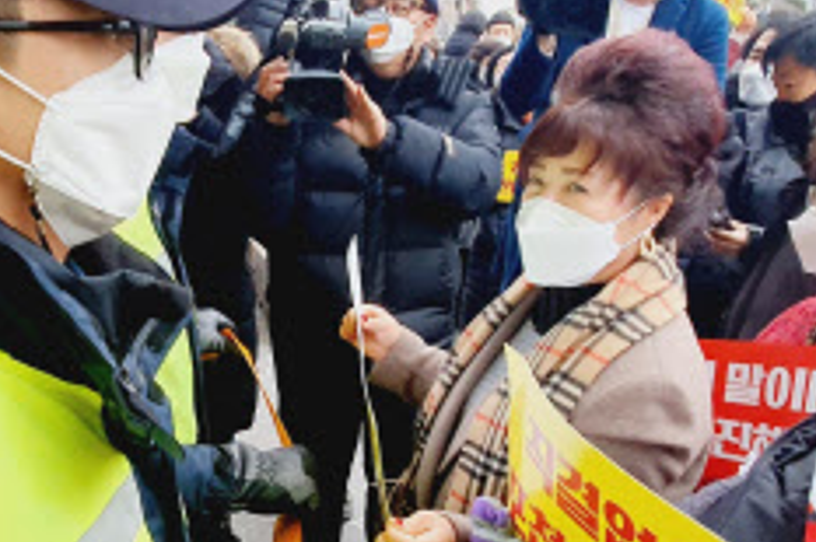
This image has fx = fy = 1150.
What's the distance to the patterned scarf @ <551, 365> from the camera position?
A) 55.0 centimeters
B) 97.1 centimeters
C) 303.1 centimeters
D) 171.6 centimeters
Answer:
B)
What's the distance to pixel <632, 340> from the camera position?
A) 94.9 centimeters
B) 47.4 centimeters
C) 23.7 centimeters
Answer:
A)
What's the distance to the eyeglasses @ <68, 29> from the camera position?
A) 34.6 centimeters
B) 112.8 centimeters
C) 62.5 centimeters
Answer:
C)
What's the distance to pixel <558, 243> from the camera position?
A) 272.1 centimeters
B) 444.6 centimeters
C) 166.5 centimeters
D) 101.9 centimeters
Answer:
D)
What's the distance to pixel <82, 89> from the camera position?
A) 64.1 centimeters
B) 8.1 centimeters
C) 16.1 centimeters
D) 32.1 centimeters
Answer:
A)
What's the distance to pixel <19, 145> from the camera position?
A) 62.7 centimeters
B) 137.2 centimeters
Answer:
A)
